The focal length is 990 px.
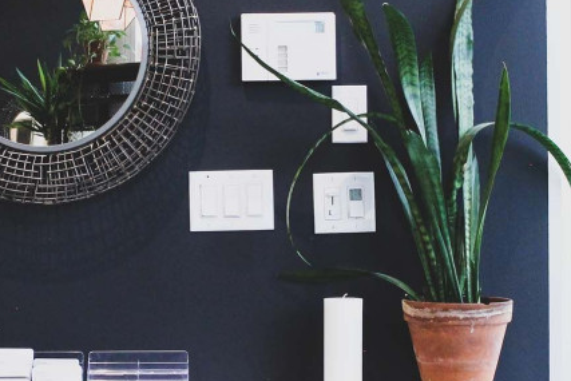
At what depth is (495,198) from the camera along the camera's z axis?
242 cm

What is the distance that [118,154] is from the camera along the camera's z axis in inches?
89.4

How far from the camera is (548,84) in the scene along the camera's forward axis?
243 cm

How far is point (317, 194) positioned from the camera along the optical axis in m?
2.36

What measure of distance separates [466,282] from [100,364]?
84 centimetres

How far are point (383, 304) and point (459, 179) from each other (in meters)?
0.36

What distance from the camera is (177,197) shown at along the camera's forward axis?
2.34 metres

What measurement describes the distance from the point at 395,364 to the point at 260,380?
12.7 inches

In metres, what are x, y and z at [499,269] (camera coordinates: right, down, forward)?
(0.50, 0.19, 2.42)

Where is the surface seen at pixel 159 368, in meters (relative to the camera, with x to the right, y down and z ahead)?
(-0.29, 0.41, 2.24)

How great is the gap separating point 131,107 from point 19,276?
482 millimetres

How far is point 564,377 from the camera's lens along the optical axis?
2445 mm

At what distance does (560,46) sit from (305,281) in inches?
32.7

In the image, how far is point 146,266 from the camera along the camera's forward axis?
2.33 metres

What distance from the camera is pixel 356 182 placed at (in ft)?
7.76

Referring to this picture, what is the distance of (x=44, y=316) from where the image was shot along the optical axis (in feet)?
7.55

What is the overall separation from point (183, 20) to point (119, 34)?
0.15 metres

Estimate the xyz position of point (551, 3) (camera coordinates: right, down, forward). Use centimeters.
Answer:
(62, -44, 243)
